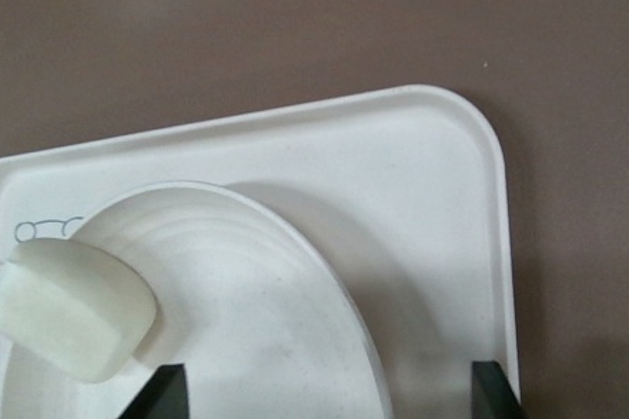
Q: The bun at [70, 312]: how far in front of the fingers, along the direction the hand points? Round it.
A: The bun at [70, 312]: 4 cm.
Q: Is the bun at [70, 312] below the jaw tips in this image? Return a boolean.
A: False.
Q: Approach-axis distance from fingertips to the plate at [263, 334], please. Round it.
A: Close to 5 cm.
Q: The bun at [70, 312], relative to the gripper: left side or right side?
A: Left, judging by the image.
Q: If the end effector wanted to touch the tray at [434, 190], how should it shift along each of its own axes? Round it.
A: Move the gripper 4 cm right, 5 cm up and 4 cm forward.
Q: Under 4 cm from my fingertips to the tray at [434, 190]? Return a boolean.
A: False
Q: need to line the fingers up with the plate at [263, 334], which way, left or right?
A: Easy: left.
